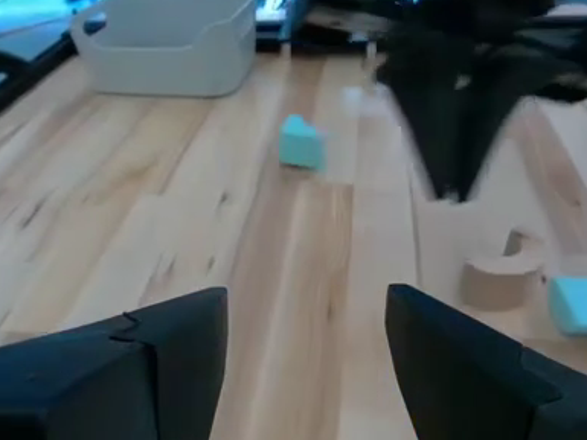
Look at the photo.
Depth estimate for point (92, 139), please. (in cm) Roughly is fine. Don't use digits.
Forty-nine centimetres
Which is closer to where the photo was taken from, point (205, 328) or point (275, 247)?
Point (205, 328)
Please report the distance between the lens and point (340, 19). (in cm) Roughly is fine. Don't use digits.
Twenty-three centimetres
Tell me how far it is between point (406, 349) and point (92, 139). (in cm) Roughly is fine. Don't use digits.
Forty-six centimetres
Depth-wise, point (542, 320) or point (230, 86): which comes first?
Point (542, 320)
how far away is point (406, 349) from the camera in this shot
(in cm) Roughly is fine. Don't use digits.
Ten centimetres
